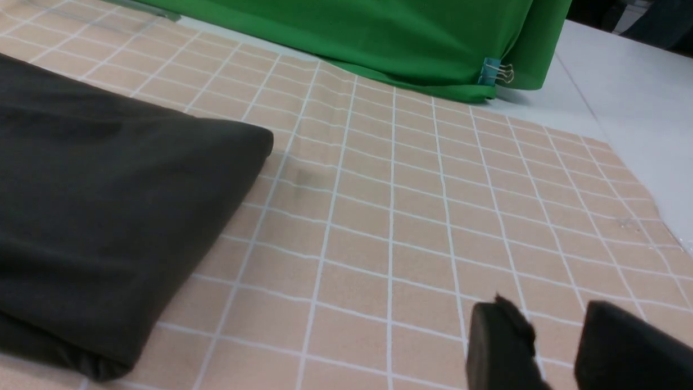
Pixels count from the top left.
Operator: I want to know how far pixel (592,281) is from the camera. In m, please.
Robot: 0.401
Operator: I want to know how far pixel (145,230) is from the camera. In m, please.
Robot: 0.305
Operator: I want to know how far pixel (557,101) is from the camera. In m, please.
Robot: 0.738
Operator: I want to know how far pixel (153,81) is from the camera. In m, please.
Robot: 0.496
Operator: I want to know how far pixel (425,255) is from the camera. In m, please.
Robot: 0.380
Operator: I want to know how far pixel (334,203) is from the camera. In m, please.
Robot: 0.405
